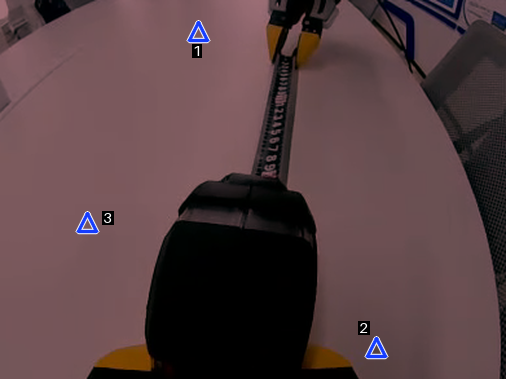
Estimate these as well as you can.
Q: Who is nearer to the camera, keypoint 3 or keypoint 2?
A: Keypoint 2.
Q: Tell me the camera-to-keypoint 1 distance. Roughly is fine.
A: 40 cm.
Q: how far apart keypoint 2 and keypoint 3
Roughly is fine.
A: 19 cm.
